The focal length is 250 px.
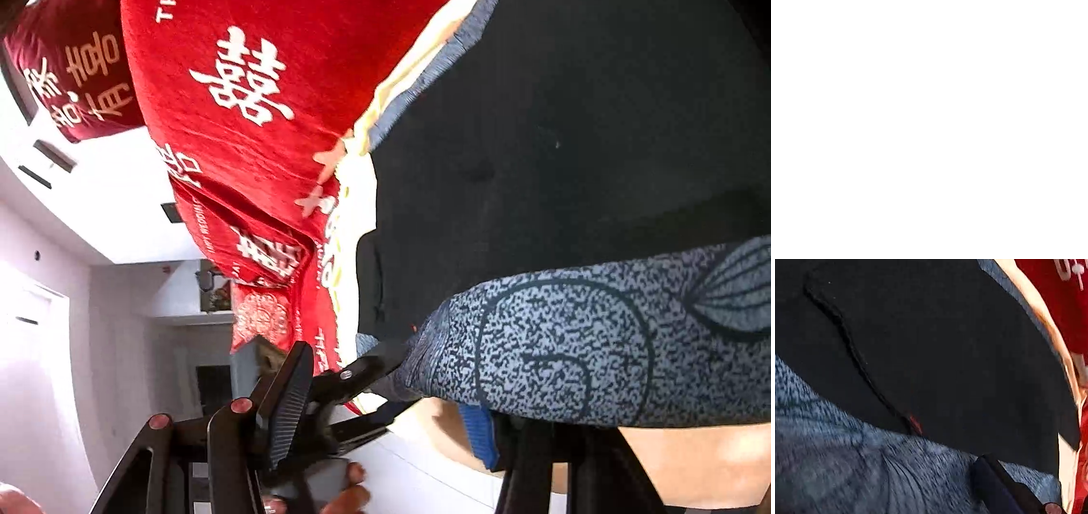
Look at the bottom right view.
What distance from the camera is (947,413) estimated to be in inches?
7.33

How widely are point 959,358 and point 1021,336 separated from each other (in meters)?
0.180

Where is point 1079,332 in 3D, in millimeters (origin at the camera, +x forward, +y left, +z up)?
(479, -334, 109)

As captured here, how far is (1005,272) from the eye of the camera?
378mm

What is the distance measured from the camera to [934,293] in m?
0.191

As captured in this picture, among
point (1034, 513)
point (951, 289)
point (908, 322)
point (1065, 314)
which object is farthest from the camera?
point (1065, 314)

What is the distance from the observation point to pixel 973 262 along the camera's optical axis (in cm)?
28.0

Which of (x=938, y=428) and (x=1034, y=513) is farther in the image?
(x=938, y=428)

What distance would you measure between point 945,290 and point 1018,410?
0.169m

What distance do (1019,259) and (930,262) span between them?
278mm

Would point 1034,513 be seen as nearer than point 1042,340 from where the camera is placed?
Yes

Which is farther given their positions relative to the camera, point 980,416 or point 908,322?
point 980,416

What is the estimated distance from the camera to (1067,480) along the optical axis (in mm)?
596

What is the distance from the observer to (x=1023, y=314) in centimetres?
37.2

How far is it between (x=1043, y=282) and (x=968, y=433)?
35.7cm

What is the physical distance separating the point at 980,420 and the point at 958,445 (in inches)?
1.50

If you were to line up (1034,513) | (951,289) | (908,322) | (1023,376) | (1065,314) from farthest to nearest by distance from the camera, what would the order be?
(1065,314) → (1023,376) → (951,289) → (908,322) → (1034,513)

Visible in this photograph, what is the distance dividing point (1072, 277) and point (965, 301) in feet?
0.962

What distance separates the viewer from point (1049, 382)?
0.417 meters

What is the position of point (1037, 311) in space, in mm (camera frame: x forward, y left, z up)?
(444, -212, 138)

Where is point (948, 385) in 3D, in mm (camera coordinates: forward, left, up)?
(190, -13, 0)

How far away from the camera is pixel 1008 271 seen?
38.1 cm

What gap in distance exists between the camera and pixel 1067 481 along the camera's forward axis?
0.595 m
